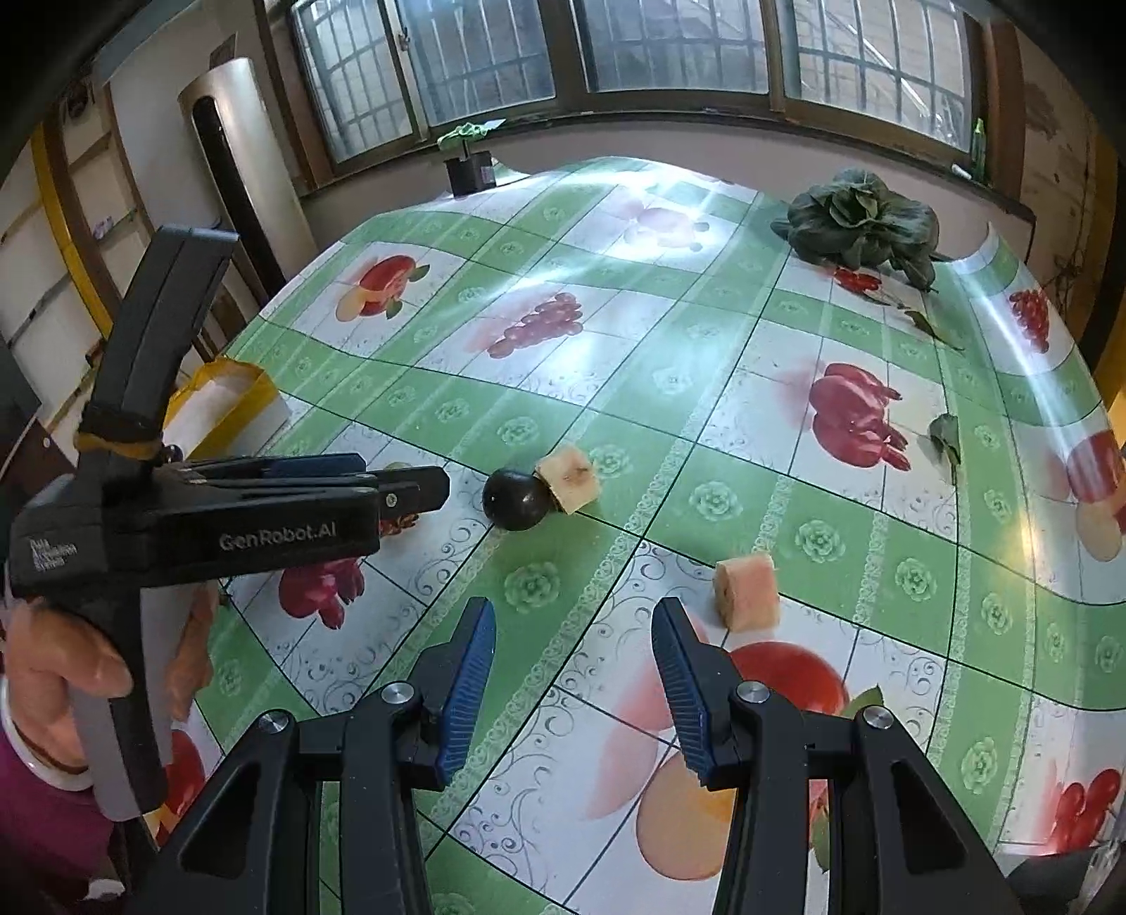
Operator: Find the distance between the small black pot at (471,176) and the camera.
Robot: Depth: 42.3 centimetres.
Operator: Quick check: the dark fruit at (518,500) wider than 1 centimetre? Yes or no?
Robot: Yes.
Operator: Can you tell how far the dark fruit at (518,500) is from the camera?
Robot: The camera is 17.4 centimetres from the dark fruit at (518,500).
